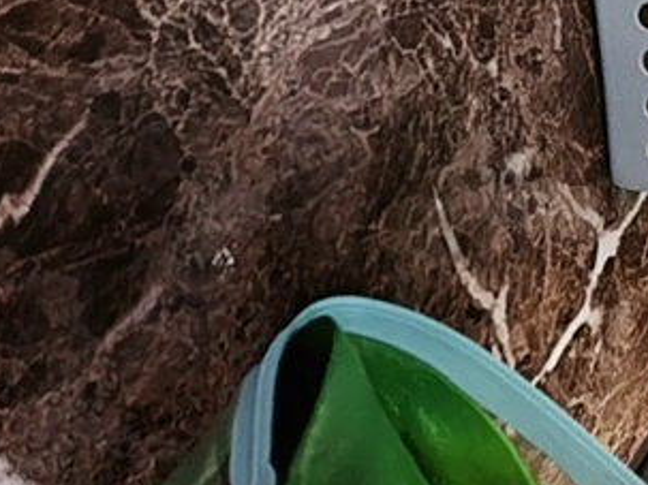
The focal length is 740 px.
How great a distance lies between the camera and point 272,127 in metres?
0.153

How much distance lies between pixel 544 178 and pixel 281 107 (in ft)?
0.340

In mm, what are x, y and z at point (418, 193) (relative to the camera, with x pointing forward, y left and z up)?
(184, -24, 12)

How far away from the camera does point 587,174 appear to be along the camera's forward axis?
23.9cm

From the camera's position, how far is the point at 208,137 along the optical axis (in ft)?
0.471

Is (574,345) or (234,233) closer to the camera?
(234,233)

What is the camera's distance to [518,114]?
0.208 m

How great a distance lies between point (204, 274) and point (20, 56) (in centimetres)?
5.7

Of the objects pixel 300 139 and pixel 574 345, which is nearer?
pixel 300 139

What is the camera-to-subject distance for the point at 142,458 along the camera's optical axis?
0.470 feet

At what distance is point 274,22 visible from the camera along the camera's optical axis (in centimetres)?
15.0

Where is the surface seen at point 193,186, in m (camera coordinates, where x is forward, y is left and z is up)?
(0.143, 0.026, 0.011)

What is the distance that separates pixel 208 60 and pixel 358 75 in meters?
0.040

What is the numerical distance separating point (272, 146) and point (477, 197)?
0.235 feet

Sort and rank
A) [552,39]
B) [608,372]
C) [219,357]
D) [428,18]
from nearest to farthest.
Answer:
[219,357] → [428,18] → [552,39] → [608,372]

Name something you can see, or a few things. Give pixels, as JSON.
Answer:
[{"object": "zipper strip", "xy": [249, 483]}]

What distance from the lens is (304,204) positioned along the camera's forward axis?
161mm

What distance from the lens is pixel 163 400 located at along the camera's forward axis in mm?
145
